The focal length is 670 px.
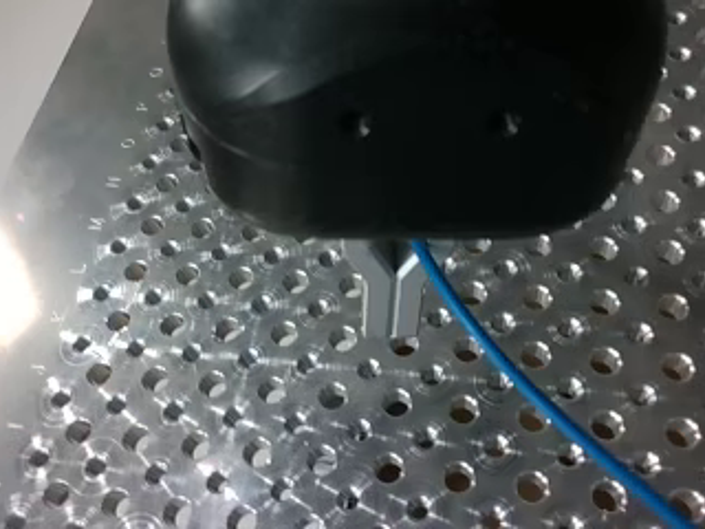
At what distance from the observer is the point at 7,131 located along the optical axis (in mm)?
292

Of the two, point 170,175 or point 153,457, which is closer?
point 153,457

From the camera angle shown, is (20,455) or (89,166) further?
(89,166)

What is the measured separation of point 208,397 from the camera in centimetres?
21.4

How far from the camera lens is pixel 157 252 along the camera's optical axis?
0.245 m

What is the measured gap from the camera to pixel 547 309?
8.43 inches

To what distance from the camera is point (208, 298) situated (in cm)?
23.3

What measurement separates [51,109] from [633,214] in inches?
9.43

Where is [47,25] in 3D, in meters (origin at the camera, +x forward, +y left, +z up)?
(0.329, 0.149, 0.117)

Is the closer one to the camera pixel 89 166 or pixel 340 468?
pixel 340 468

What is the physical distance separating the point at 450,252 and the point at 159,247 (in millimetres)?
106

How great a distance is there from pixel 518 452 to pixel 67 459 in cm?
13.9

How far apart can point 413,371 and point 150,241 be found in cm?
11.0

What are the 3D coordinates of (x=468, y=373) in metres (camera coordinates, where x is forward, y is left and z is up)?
(0.207, -0.036, -0.034)

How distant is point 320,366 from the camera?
0.701 ft

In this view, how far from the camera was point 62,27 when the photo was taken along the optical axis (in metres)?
0.326

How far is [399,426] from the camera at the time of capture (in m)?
0.201

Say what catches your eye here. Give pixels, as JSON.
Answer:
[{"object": "blue cable", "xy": [536, 402]}]
